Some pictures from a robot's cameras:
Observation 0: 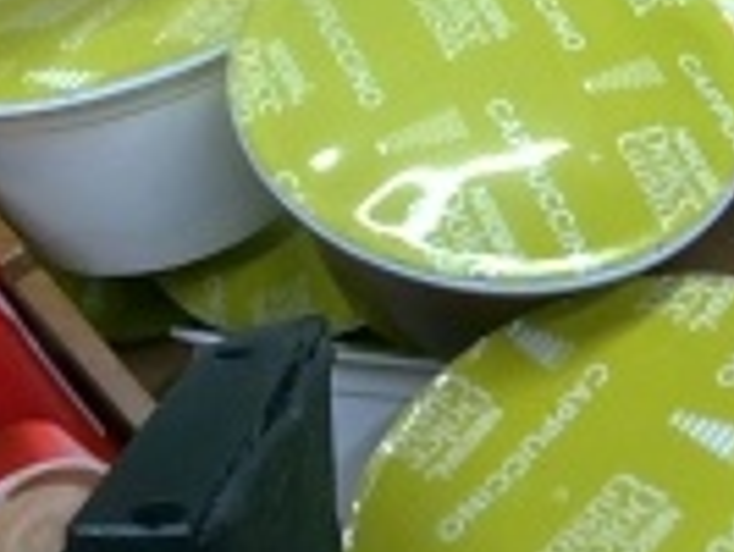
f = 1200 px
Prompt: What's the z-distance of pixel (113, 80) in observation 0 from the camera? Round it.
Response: Maybe 0.13 m.

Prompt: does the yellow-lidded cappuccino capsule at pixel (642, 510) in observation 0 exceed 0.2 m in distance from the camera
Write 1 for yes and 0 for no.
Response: 0

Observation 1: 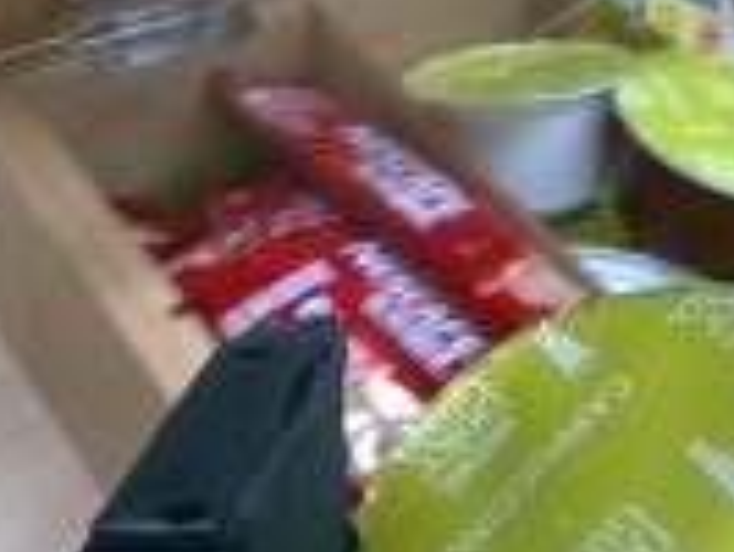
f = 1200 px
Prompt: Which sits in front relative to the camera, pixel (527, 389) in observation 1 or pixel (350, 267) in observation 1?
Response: Pixel (527, 389) in observation 1 is closest.

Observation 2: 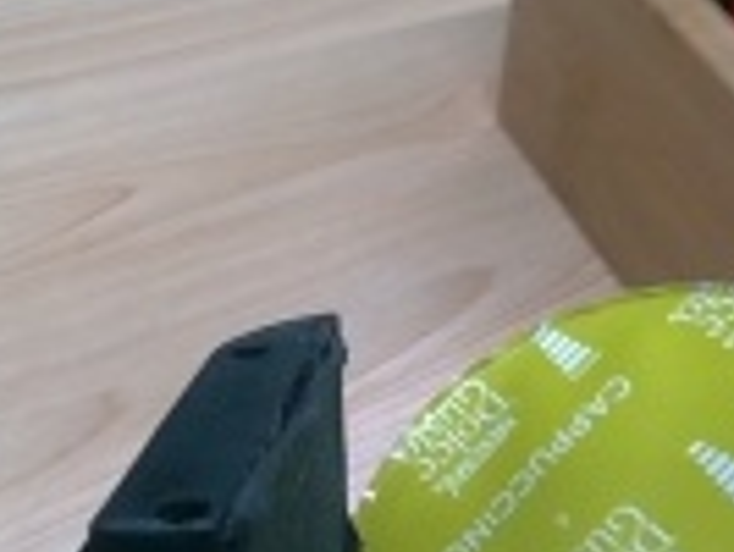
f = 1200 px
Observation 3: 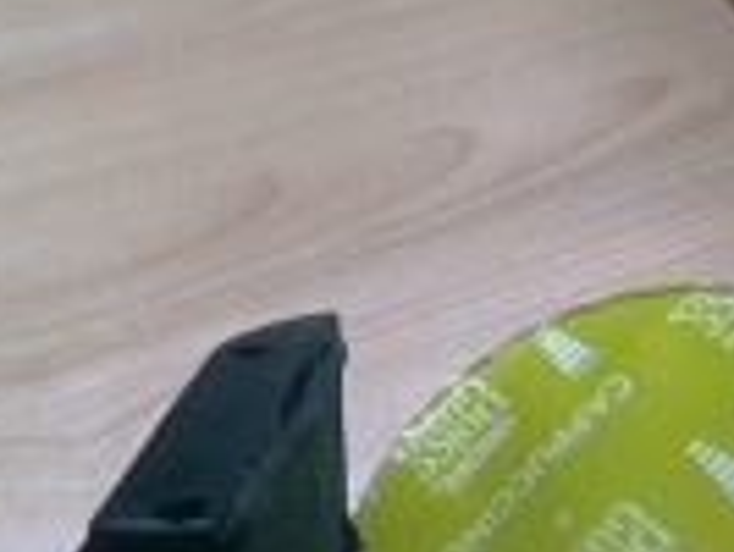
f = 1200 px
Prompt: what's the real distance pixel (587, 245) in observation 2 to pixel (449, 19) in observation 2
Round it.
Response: That's roughly 0.10 m.

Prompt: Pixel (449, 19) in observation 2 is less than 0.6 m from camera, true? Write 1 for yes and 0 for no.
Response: 1

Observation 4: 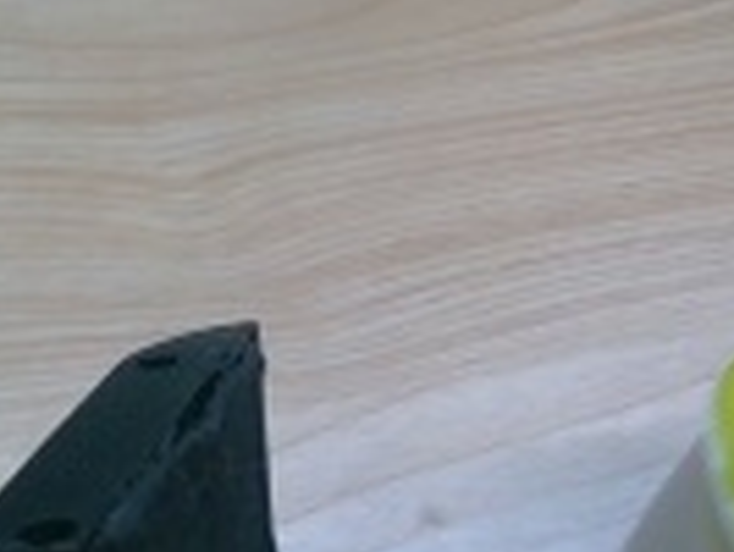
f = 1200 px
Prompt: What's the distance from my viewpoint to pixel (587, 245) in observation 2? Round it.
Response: The camera is 0.30 m from pixel (587, 245) in observation 2.

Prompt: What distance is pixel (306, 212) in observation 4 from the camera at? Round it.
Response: Its depth is about 0.20 m.

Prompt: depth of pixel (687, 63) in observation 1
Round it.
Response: 0.25 m, roughly.

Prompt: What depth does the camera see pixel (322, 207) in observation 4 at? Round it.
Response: Close to 0.20 m.

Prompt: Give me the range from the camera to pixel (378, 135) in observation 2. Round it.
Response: I'd estimate 0.33 m.

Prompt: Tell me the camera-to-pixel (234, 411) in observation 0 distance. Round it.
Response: Its depth is about 0.08 m.

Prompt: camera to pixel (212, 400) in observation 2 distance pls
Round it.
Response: 0.08 m, roughly.

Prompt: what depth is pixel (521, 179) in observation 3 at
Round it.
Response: About 0.25 m from the camera.

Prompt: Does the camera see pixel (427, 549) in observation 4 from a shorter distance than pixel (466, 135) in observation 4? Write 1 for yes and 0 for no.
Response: 1

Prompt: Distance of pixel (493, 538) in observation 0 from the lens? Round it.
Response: Roughly 0.09 m.

